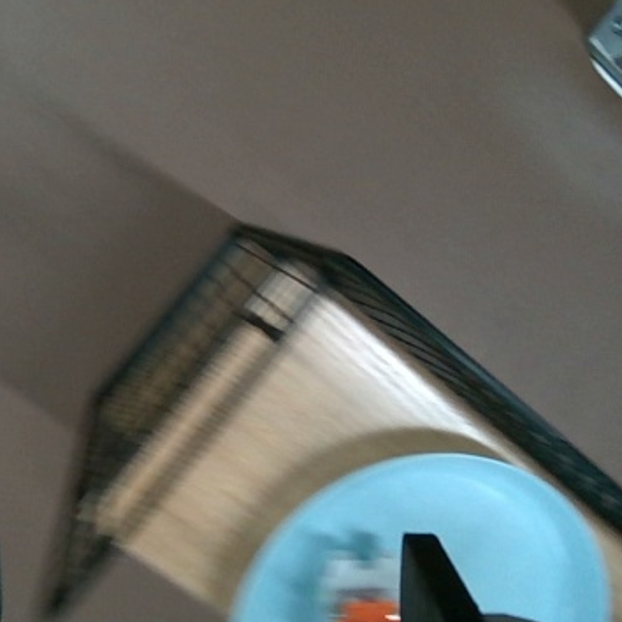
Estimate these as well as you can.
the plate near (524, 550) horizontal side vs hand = right
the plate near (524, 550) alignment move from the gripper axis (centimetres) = 14 right, then 6 down
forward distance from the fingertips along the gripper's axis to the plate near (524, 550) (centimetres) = 15
